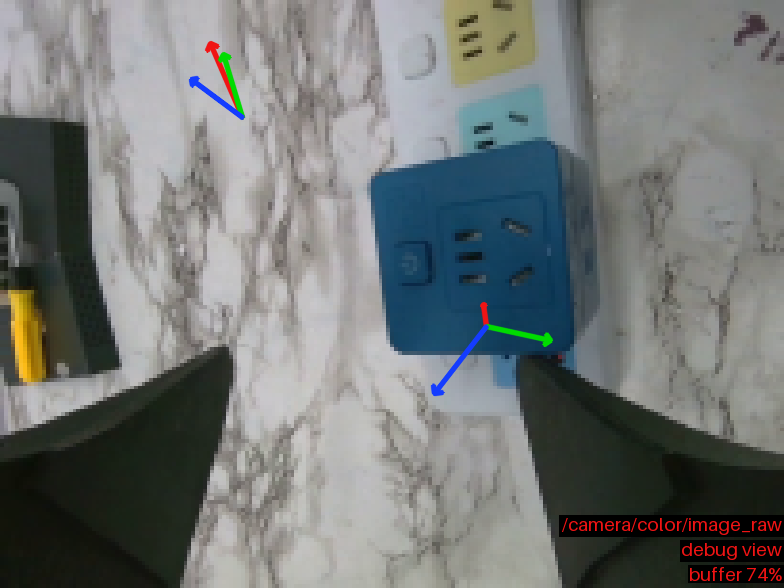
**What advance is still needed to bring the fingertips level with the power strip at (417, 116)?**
~10.9 cm

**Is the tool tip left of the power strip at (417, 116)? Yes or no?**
Yes

